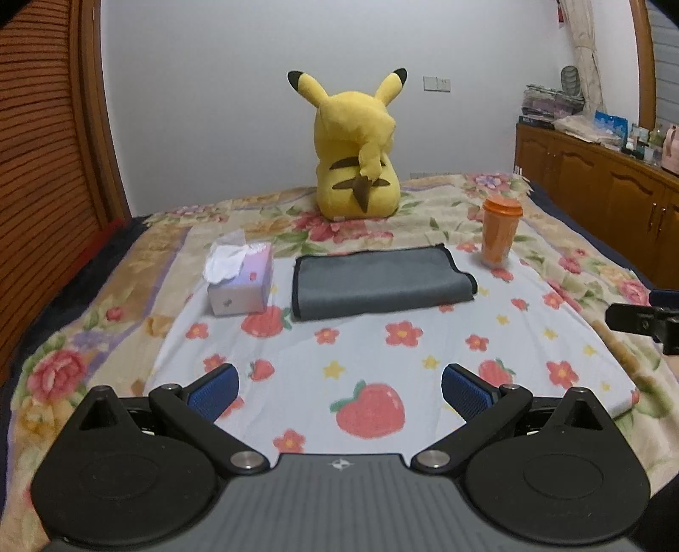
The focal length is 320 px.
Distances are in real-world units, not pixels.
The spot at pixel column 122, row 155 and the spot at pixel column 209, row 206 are 1.117 meters apart.
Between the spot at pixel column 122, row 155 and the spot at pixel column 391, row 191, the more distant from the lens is the spot at pixel column 122, row 155.
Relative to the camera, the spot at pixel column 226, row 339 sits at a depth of 0.443 meters.
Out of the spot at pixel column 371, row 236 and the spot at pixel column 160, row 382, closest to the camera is the spot at pixel column 160, row 382.
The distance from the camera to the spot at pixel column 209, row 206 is 1.014 meters.
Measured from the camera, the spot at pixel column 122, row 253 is 0.680 meters away.
